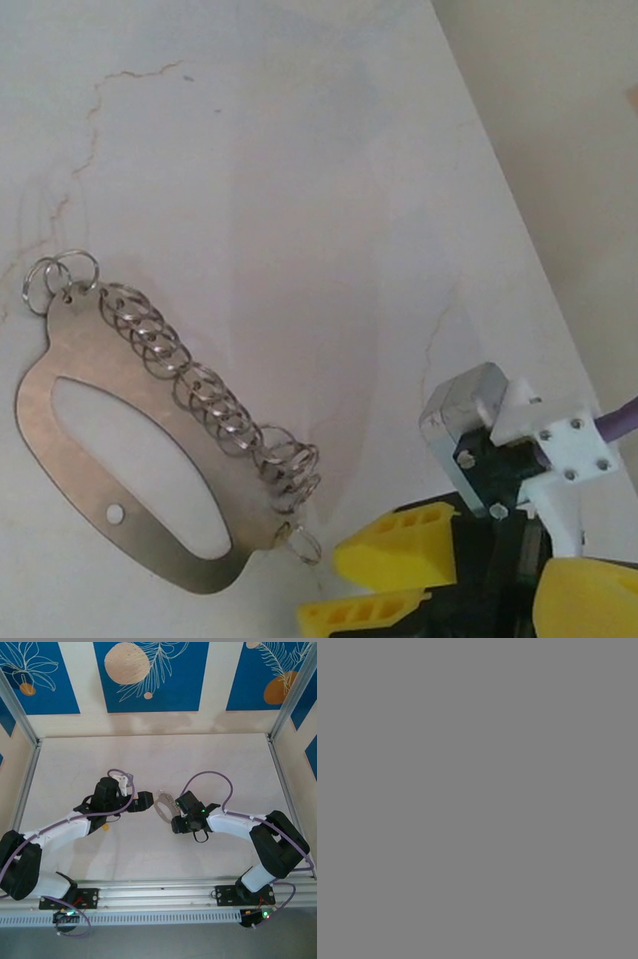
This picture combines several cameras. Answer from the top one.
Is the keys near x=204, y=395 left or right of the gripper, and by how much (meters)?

For the keys near x=204, y=395: 0.016 m left.

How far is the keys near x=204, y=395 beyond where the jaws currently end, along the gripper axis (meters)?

Looks like 0.173 m.

